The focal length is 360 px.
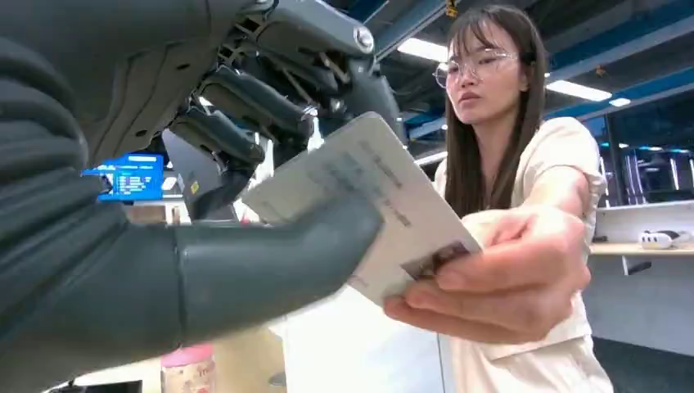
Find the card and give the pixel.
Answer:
[385, 213]

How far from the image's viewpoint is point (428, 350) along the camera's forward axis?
0.410 metres
